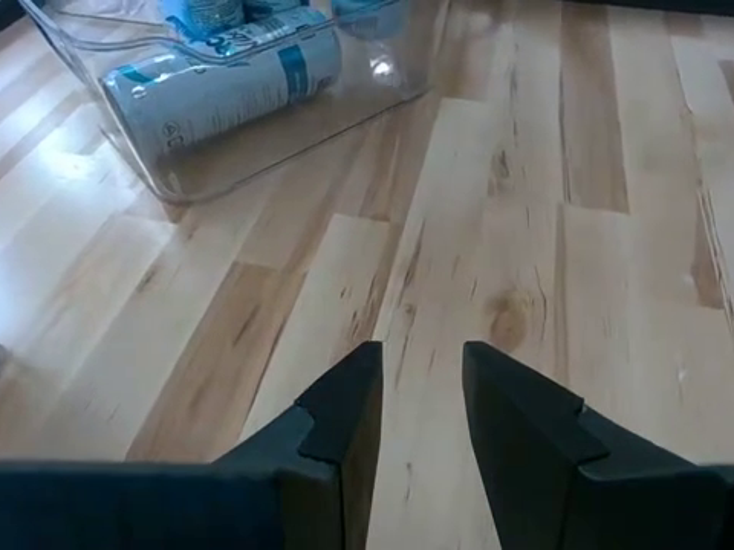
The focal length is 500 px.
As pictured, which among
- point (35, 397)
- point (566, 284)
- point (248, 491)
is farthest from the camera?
point (566, 284)

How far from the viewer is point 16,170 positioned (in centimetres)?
33.9

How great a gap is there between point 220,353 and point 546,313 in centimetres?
16.7

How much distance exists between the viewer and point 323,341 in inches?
9.77

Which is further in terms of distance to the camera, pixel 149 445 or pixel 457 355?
pixel 457 355

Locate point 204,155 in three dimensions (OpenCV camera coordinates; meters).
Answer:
(-0.112, -0.082, 0.344)

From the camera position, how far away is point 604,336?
245 mm

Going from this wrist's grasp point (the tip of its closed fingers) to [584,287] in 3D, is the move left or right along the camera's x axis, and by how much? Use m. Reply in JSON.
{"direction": "right", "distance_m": 0.105}

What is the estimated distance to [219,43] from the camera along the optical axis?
12.44 inches

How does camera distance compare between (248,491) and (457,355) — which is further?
(457,355)

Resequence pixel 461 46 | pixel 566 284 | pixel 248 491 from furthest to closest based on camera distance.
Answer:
pixel 461 46 > pixel 566 284 > pixel 248 491

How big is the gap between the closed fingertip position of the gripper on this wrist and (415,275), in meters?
0.166

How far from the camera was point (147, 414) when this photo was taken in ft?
0.740

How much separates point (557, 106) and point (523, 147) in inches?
2.53

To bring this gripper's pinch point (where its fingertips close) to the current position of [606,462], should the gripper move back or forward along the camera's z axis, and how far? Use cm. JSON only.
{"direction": "back", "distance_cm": 5.2}

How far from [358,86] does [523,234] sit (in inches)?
7.62

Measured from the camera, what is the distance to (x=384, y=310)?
10.20 inches

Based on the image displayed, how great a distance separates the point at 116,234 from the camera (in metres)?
0.298

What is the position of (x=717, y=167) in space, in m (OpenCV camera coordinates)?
(0.240, -0.074, 0.327)

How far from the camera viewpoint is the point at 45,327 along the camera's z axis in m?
0.257

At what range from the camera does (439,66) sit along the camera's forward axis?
0.417m

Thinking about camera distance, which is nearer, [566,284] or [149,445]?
[149,445]

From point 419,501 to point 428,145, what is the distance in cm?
23.7

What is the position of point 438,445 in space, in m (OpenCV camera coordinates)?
(0.031, 0.074, 0.213)

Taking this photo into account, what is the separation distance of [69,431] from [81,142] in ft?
0.734

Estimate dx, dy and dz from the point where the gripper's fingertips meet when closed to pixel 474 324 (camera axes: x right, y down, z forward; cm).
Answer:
(4.1, 0.5, 14.3)

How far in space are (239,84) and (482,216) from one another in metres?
0.176
